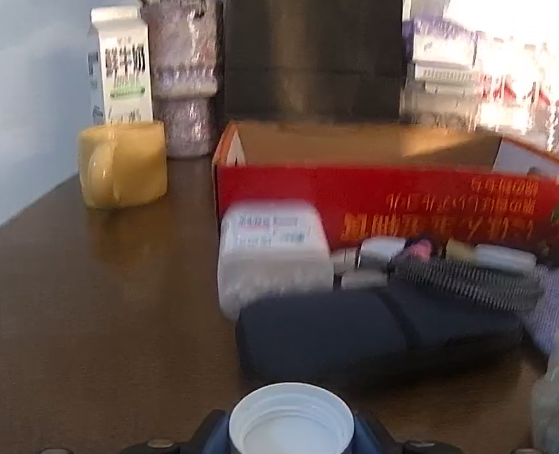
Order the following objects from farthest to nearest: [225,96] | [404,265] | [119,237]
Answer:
[225,96] → [119,237] → [404,265]

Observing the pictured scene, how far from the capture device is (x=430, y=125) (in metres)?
0.687

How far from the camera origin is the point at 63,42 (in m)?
0.758

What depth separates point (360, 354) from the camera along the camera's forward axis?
19.7 cm

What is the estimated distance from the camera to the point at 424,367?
201mm

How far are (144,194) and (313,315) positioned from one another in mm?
319

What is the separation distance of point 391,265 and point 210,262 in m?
0.130

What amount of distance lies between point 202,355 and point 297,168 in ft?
0.467

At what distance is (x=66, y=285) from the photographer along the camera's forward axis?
0.314 meters

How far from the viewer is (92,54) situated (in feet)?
2.025

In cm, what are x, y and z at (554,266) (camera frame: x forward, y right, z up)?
(31.0, 19.6, -2.2)

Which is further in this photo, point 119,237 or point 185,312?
point 119,237

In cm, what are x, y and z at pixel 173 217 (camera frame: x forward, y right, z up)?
(45.0, -9.8, 1.0)

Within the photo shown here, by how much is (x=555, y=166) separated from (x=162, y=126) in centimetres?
40.2

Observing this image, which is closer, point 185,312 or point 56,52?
point 185,312

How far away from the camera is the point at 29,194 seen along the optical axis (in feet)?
2.775

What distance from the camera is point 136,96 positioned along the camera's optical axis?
2.103 ft

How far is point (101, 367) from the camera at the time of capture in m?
0.226

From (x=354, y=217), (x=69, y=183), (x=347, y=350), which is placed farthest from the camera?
(x=69, y=183)

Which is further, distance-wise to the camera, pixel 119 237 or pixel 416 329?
pixel 119 237

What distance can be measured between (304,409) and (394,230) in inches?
8.88

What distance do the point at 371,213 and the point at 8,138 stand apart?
0.759m

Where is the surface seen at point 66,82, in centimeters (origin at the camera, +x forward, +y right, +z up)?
(78.2, -37.1, 26.4)
